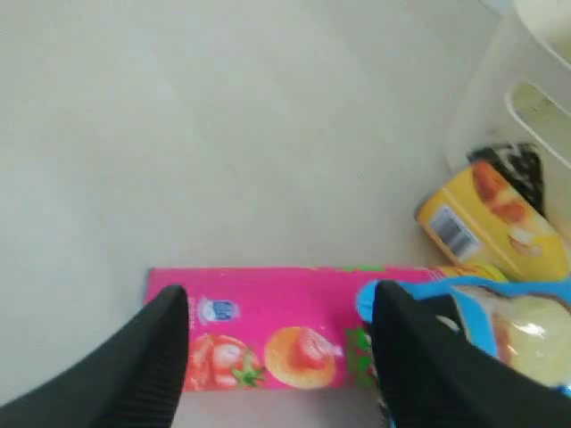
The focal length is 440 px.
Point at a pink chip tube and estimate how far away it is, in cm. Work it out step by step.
Location: (285, 325)
Endpoints: (292, 266), (293, 388)
Apparent size = √((293 - 292)² + (388 - 266)²) = 122 px
Real size ≈ 6.5 cm
Depth = focal length · real size / apparent size = 440 · 6.5 / 122 = 23.4 cm
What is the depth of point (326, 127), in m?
0.41
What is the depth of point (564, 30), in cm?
30.5
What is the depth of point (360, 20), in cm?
50.3
